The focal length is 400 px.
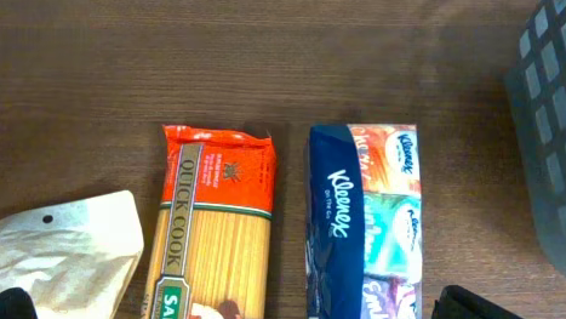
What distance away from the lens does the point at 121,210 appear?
0.933 ft

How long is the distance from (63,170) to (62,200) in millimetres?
28

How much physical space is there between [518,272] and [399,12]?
25.1 cm

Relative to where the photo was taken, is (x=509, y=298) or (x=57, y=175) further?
(x=57, y=175)

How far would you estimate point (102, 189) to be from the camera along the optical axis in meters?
0.317

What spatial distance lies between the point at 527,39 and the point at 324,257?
23.4cm

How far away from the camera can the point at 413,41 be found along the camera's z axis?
0.382 meters

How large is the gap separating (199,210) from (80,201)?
100 mm

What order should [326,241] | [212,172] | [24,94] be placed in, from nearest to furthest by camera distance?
[326,241] → [212,172] → [24,94]

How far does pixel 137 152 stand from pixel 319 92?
169 mm

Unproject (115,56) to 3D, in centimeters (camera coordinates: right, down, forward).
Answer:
(-16.3, -10.1, 37.2)

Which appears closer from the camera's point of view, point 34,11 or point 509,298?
point 509,298

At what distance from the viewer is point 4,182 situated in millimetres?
318

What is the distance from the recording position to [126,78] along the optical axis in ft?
1.189

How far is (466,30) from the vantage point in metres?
0.388

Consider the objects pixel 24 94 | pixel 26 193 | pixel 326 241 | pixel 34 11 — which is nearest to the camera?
pixel 326 241

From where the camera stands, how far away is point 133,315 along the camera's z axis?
0.279 meters

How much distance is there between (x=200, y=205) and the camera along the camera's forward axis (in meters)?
0.280

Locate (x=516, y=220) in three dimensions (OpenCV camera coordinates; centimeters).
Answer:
(17.8, 4.7, 31.7)

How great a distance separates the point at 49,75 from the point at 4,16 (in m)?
0.102

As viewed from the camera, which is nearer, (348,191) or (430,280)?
(348,191)

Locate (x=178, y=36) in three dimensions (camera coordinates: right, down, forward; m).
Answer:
(-0.103, -0.120, 0.382)

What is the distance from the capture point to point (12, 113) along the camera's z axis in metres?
0.345
